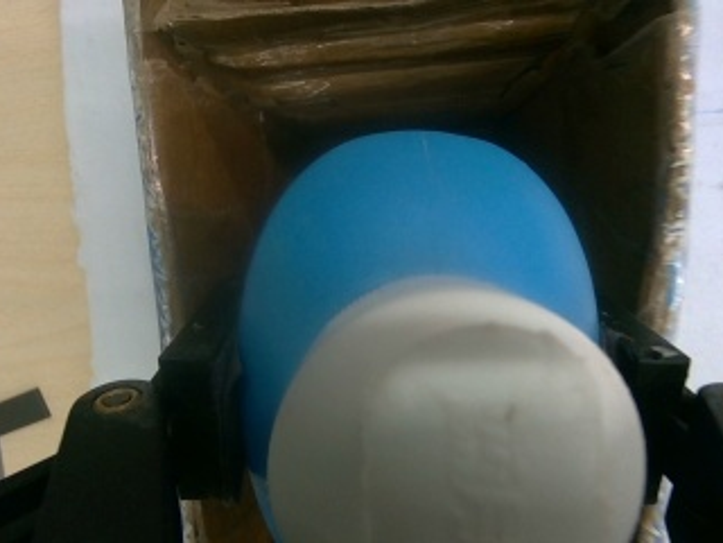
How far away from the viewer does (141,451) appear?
0.197ft

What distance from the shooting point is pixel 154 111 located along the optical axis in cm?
10.1

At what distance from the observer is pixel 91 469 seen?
0.057 metres

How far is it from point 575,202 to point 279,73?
8.9cm

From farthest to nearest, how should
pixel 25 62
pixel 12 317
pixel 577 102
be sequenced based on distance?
pixel 12 317
pixel 25 62
pixel 577 102

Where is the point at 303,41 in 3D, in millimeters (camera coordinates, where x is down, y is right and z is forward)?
(-57, -14, 121)

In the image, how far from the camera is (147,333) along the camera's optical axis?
283mm

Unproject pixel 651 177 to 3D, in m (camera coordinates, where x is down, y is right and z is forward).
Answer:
(-0.018, 0.056, 0.095)

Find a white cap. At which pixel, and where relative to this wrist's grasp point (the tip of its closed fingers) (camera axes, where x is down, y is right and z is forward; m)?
[453,417], offset (0.009, 0.003, -0.058)

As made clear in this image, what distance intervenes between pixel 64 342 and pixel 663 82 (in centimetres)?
32.9

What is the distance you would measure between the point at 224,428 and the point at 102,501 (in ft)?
0.080

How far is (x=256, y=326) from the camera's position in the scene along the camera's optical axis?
0.268 ft

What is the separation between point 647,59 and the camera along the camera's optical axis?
0.313 ft

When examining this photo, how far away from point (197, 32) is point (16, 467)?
1.103 ft

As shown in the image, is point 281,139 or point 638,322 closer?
point 638,322

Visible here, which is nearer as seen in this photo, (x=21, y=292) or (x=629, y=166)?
(x=629, y=166)

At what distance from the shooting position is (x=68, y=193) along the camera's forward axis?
0.940ft

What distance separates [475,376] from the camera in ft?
0.185
